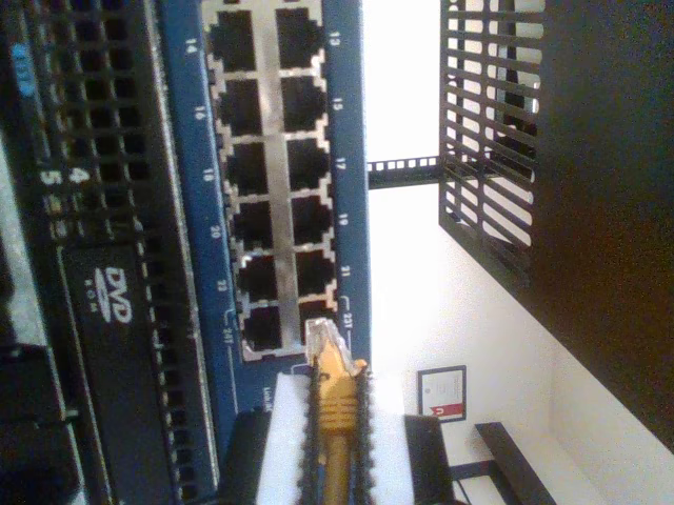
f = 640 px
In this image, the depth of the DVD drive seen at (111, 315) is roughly 14 cm.
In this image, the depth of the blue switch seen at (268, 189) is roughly 15 cm.
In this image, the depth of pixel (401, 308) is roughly 306 cm.
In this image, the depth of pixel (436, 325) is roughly 311 cm.
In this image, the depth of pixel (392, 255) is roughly 297 cm.
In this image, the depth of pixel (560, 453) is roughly 330 cm.
